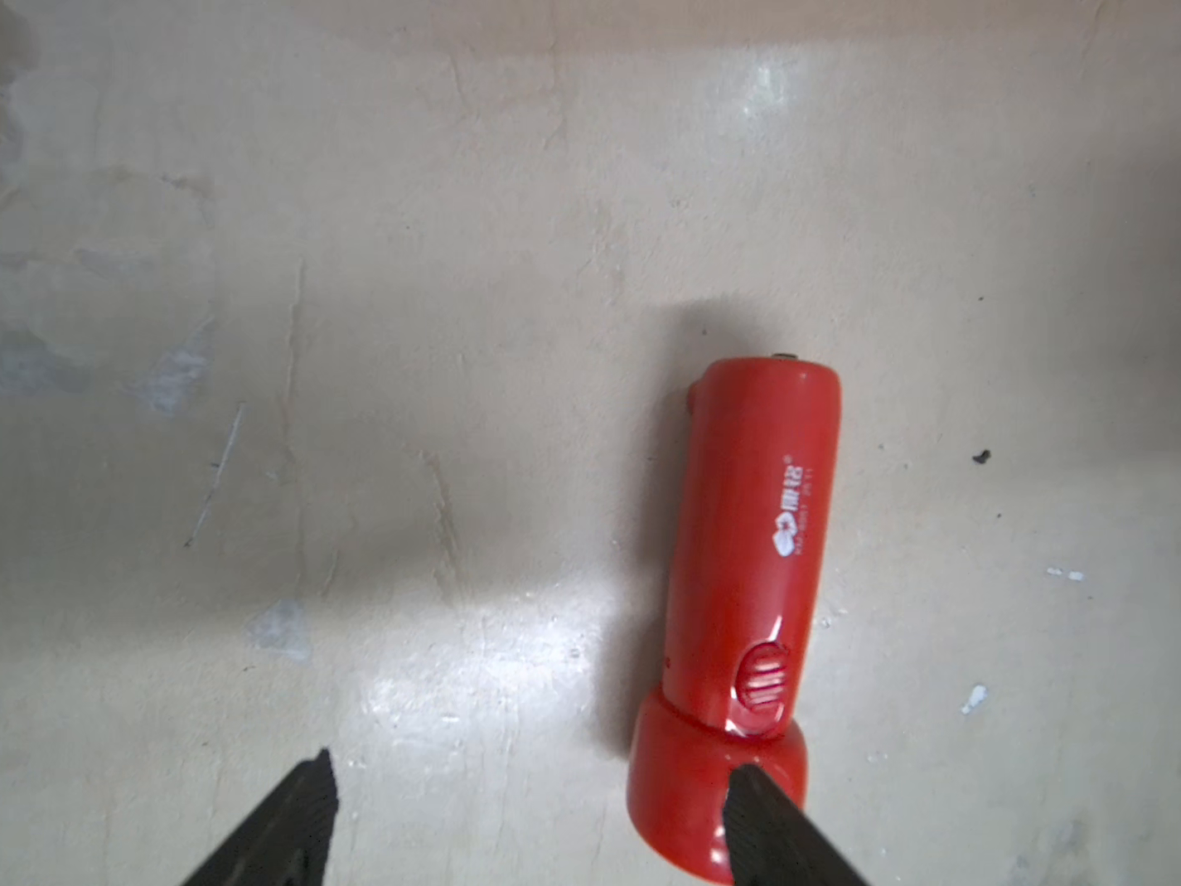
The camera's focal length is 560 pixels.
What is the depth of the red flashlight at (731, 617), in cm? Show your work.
True size ≈ 12.3 cm
Endpoints: (707, 879), (756, 358)
Size in the image = sqrt((756 - 707)^2 + (879 - 358)^2) = 523 px
Distance = focal length * true size / size in the image = 560 * 12.3 / 523 = 13.2 cm
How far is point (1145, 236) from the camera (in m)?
0.175
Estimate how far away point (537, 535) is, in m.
0.162
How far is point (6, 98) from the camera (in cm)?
13.5
